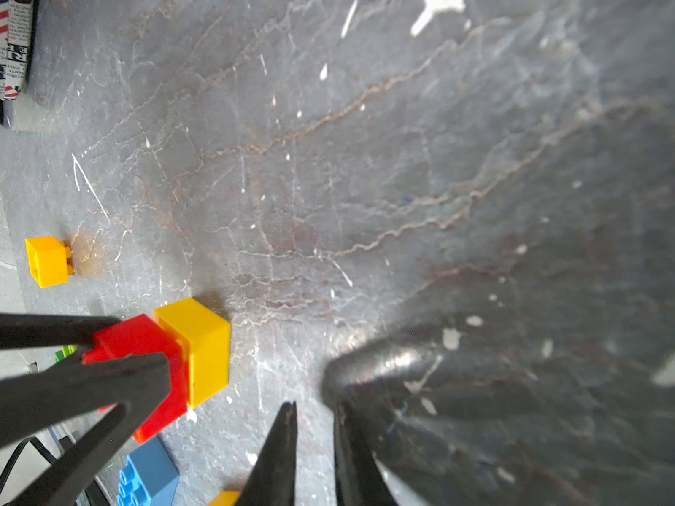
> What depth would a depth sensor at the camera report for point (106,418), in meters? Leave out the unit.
0.083
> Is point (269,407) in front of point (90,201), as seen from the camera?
yes
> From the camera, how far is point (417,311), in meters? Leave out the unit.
0.078
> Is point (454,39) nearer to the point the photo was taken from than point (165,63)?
yes
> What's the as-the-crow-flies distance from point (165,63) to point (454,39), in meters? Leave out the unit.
0.119
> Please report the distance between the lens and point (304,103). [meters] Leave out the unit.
0.086
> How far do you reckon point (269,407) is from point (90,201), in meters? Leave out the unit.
0.191
